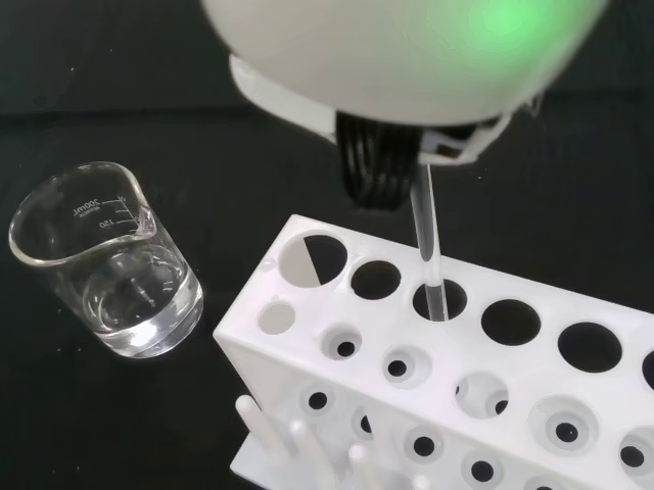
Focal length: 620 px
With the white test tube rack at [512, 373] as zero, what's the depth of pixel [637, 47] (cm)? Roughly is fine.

Behind the white test tube rack at [512, 373], at a greater camera distance, sits pixel [637, 47], by 23 centimeters.

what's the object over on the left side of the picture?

it's a clear glass beaker with some clear liquid in it.

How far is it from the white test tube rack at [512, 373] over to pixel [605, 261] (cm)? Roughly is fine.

As the crow flies, the white test tube rack at [512, 373] to pixel [605, 261] is 16 centimeters.

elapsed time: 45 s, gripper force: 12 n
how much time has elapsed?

45 seconds

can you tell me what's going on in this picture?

a robot gripper is holding a clear tube at a hole in a white test tube rack, with a glass beaker of clear liquid nearby on a dark surface.

